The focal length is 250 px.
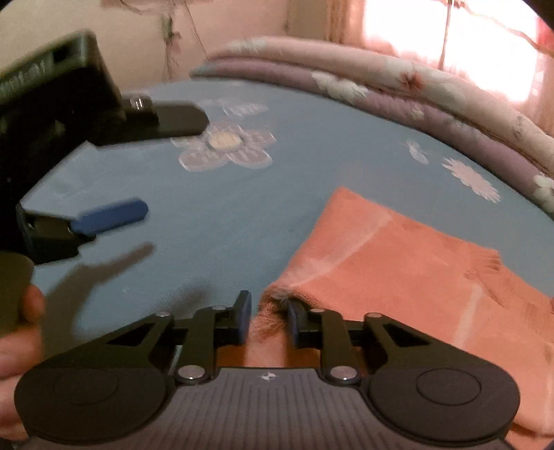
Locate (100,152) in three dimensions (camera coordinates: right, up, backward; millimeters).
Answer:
(-292, 150, -362)

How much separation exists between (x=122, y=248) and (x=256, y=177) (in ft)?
0.573

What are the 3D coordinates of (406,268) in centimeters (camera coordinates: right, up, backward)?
(11.8, -2.6, -19.9)

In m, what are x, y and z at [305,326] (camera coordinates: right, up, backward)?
(0.014, -0.034, -0.096)

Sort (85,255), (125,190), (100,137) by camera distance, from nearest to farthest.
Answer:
1. (100,137)
2. (85,255)
3. (125,190)

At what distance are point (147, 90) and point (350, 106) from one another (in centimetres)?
72.7

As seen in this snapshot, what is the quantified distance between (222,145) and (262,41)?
760mm

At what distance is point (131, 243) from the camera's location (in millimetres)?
212

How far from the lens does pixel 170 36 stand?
1.150m

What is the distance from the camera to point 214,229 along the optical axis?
23.4 cm

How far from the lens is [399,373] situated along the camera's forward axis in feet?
0.170

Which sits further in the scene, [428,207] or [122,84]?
[122,84]

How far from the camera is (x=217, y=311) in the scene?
9.8cm

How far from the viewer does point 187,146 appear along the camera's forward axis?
0.372 meters

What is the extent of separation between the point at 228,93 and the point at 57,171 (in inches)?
20.54

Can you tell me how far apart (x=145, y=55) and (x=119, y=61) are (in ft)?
0.560

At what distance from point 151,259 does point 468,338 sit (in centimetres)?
27.2

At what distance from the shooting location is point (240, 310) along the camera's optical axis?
0.351ft

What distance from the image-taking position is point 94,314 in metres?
0.155

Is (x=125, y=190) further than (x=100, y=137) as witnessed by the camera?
Yes

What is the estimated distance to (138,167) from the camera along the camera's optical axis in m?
0.319

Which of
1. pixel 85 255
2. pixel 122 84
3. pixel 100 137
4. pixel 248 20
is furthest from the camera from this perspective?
pixel 248 20

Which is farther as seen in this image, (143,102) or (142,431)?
(143,102)
